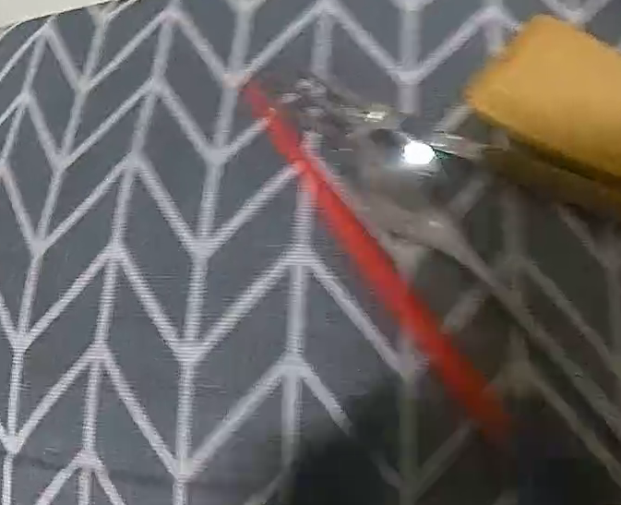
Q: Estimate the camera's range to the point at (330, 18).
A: The point at (330, 18) has a depth from the camera of 18 centimetres.
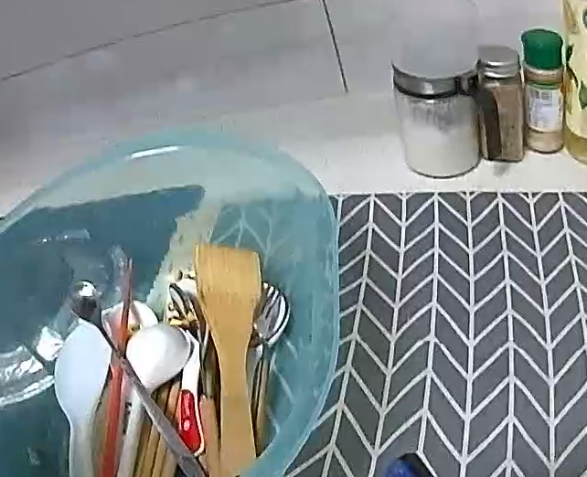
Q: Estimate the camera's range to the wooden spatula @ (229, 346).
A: The wooden spatula @ (229, 346) has a depth from the camera of 36 centimetres.
